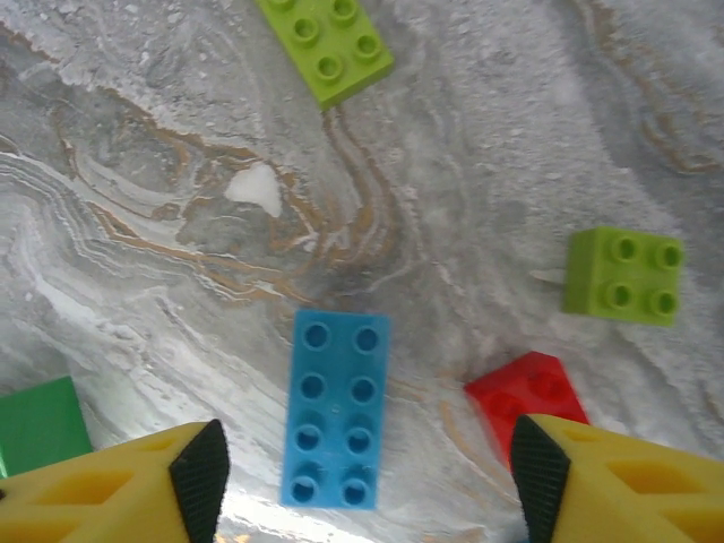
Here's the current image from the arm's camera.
What's the grasp width for the blue brick at (336, 407)? Measure in centimeters. 3.1
Range to the dark green brick at (39, 424)? Measure in centimeters. 13.3
What is the direct line distance between the red brick at (526, 394) and the blue brick at (336, 407)? Measure in centimeters. 6.4
What's the spatial distance between the lime-green brick at (327, 45) and the desk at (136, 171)? Measure in centimeters. 8.4
How long would the blue brick at (336, 407) be if I held it up to a ruler? Measure in centimeters. 6.4
